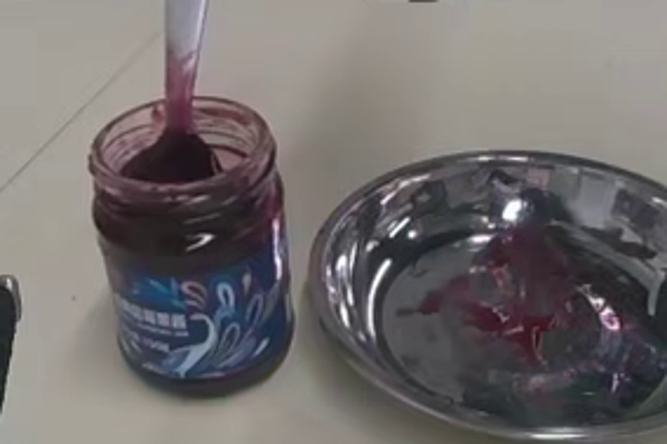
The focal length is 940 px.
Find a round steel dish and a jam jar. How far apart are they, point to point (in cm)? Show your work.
Round steel dish: pixel (484, 283), depth: about 31.7 cm
Jam jar: pixel (198, 254), depth: about 25.1 cm
Difference across the image: about 9.3 cm
Depth difference = 31.7 - 25.1 = 6.6 cm
Distance = sqrt(difference across the image^2 + depth difference^2) = sqrt(9.3^2 + 6.6^2) = 11.4 cm
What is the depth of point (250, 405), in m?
0.290
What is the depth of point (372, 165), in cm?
39.4
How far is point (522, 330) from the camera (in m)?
0.300
